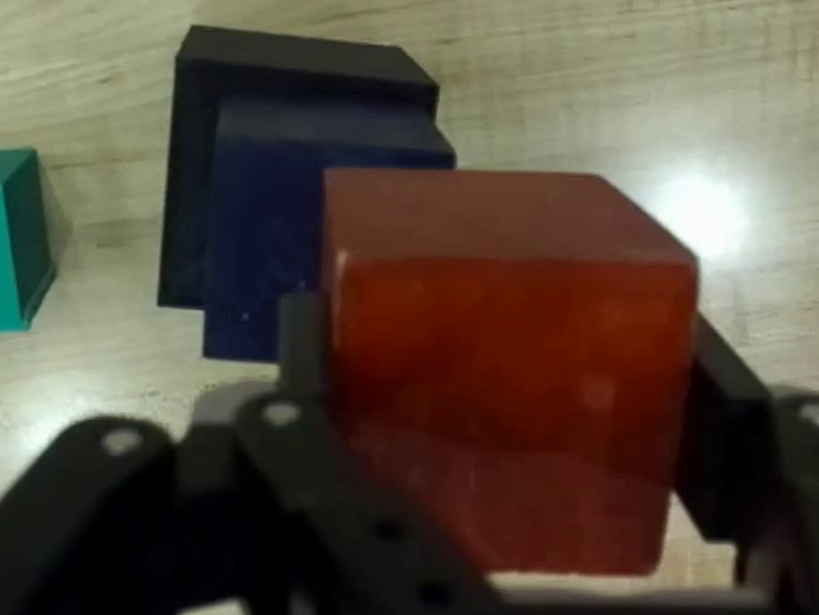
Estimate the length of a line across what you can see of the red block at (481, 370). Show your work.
Actual span ≈ 5.0 cm
Endpoints: (329, 367), (688, 376)
Span in pixels = √((688 - 329)² + (376 - 367)²) = 359 px
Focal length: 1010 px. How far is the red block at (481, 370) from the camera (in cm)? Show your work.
Distance = focal length × actual span / span in pixels = 1010 × 5.0 / 359 = 14.1 cm
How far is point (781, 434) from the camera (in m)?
0.12
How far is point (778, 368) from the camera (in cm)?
35.6
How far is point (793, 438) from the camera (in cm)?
11.9
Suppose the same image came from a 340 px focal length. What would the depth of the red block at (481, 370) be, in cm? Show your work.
Distance = focal length × actual span / span in pixels = 340 × 5.0 / 359 = 4.7 cm
